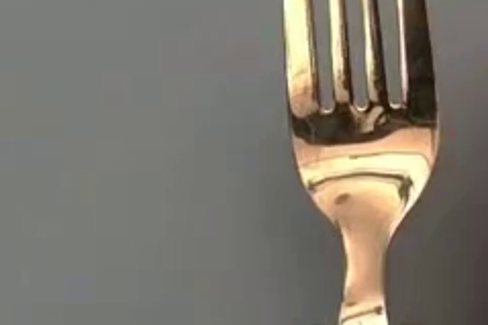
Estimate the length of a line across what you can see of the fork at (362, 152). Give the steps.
Actual size ~ 2.3 cm
Endpoints: (297, 157), (435, 148)
Apparent size = sqrt((435 - 297)**2 + (157 - 148)**2) = 138 px
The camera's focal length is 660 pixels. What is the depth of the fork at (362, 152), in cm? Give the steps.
Distance from the camera = focal length * actual size / apparent size = 660 * 2.3 / 138 = 11.0 cm
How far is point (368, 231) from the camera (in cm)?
10.6
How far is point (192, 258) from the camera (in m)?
0.140
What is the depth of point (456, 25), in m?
0.174
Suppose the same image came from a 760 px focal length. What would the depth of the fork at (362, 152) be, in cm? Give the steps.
Distance from the camera = focal length * actual size / apparent size = 760 * 2.3 / 138 = 12.7 cm
